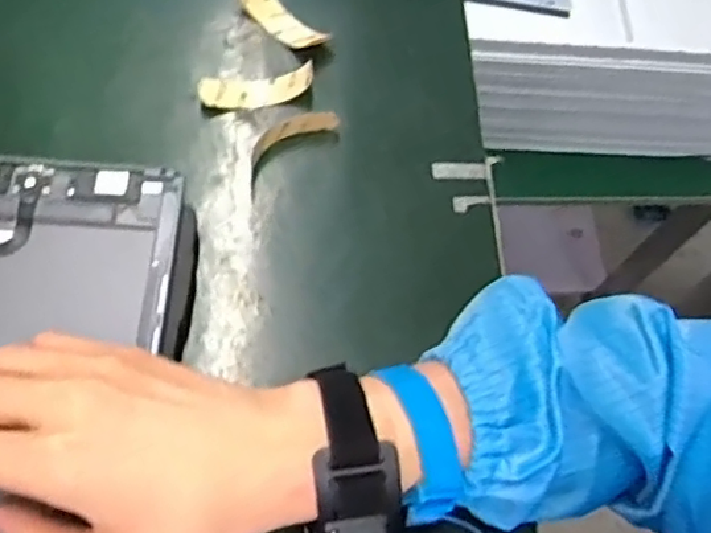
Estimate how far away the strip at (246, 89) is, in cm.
48.7
